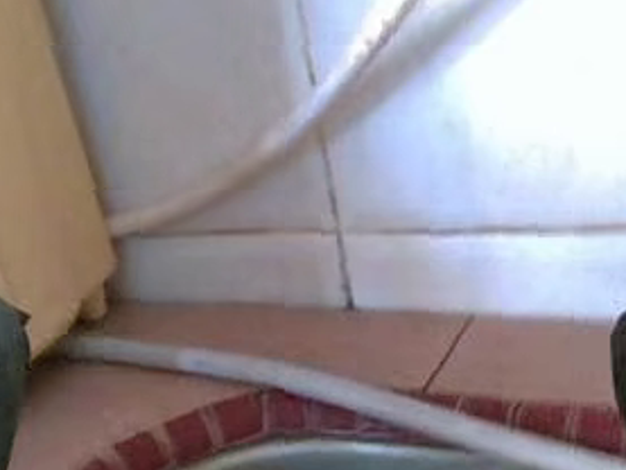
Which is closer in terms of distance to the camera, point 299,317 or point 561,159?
point 561,159

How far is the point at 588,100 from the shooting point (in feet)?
1.092

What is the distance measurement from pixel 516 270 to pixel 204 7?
0.559 feet

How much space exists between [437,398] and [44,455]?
14.8 centimetres

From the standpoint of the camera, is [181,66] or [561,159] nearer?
[561,159]

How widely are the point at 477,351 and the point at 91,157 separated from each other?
0.209 metres

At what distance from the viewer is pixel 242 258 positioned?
0.418 metres

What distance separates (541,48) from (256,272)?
0.532 ft

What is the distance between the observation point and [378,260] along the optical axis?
1.280 feet

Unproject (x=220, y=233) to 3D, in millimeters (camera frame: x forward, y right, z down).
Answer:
(420, -44, 0)

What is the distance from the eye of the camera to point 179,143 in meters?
0.412

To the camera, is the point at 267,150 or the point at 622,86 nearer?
the point at 622,86

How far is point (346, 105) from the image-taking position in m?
0.372

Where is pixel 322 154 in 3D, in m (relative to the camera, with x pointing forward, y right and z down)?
(0.385, 0.003, -0.034)

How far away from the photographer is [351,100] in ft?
1.214

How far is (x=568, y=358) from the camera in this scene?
335 millimetres

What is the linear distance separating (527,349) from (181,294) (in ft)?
0.577

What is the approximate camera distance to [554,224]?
35.4 cm

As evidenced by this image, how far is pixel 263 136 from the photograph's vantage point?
1.287 feet

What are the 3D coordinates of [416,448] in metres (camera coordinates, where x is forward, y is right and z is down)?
(0.306, 0.035, 0.073)

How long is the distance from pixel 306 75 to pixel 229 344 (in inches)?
4.70
